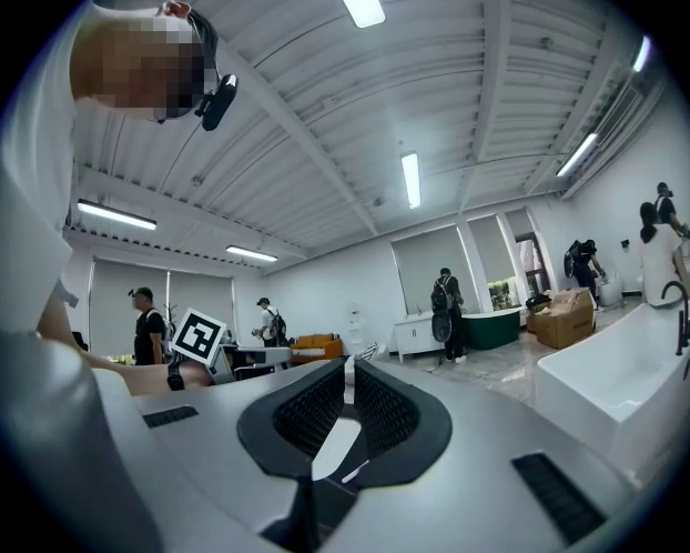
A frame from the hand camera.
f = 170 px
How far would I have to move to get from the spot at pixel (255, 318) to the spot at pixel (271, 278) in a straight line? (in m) 1.279 metres
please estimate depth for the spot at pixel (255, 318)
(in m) 4.496 metres
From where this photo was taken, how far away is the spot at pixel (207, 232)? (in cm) 257.6 centimetres
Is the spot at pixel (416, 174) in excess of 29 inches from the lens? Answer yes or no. yes
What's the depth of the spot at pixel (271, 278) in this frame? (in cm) 493.9 centimetres
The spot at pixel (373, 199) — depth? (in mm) 2661 millimetres
